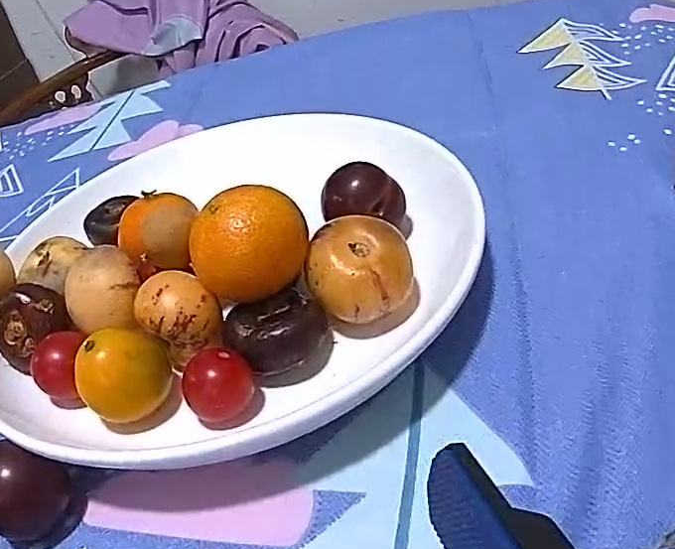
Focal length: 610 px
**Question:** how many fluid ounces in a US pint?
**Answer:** 16 US fluid ounces

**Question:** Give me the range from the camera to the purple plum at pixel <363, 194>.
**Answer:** The range from the camera to the purple plum at pixel <363, 194> is 27.8 centimetres.

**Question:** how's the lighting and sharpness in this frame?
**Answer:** Bright light with visible shadows and glare, and the image is a bit soft.

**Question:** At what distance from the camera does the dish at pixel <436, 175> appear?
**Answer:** From the look of it, the dish at pixel <436, 175> is 30.0 centimetres from the camera.

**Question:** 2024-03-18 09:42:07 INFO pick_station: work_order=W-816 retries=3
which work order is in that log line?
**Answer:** W-816

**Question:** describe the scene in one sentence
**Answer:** A white oval plate of mixed round fruit, in orange, yellow, tan, red and dark purple, sits on a blue patterned tablecloth, with a dark gripper tip at the bottom edge.

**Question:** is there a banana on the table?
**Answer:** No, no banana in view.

